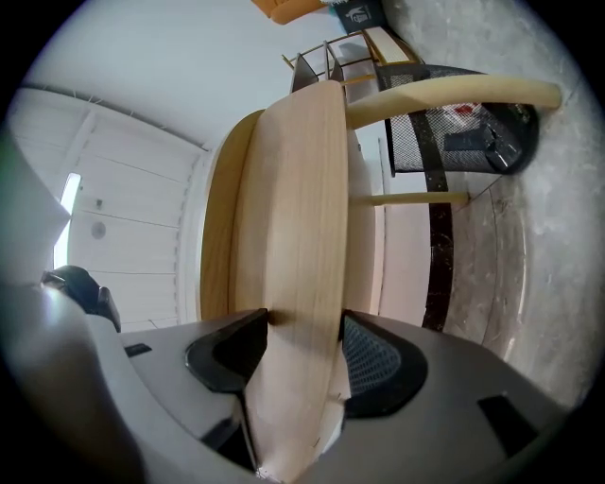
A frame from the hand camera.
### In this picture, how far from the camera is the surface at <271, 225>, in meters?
Its depth is about 0.107 meters.

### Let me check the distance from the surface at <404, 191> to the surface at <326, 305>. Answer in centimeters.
66.3 centimeters

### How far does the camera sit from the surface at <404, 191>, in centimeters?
Roughly 53.1 centimeters from the viewpoint.

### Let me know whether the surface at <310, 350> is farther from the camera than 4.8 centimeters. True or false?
True.

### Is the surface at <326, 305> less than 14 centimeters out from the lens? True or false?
True.

